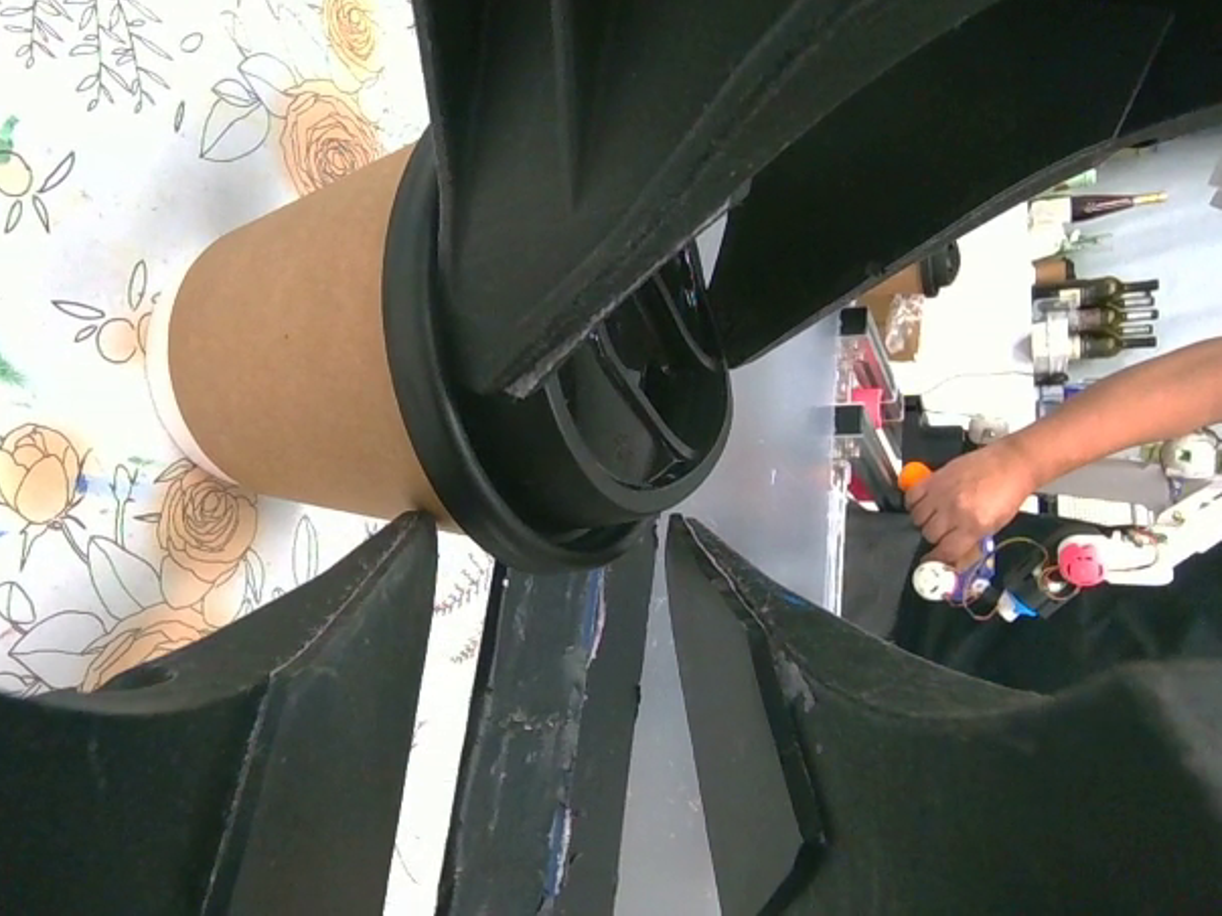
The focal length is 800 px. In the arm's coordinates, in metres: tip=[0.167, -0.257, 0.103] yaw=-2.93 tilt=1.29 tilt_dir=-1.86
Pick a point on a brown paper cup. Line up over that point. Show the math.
Brown paper cup: at (270, 363)
Spot straight below the gripper: (550, 533)
Error right in the picture ≈ -0.031 m
Error up in the picture ≈ 0.031 m
Picture right, in the arm's axes = (cos(yaw), sin(yaw)) = (cos(-2.93), sin(-2.93)) = (-0.978, -0.210)
Picture up, in the arm's axes = (-sin(yaw), cos(yaw)) = (0.210, -0.978)
Move = error right × picture right + error up × picture up = -0.031 × (-0.978, -0.210) + 0.031 × (0.210, -0.978) = (0.037, -0.024) m
New position = tip + move = (0.167, -0.257) + (0.037, -0.024) = (0.204, -0.281) m
Length of the move = √(0.037² + (-0.024)²) = 0.044 m
Already lined up (within 0.02 m)? 0.044 ≥ 0.02, so no
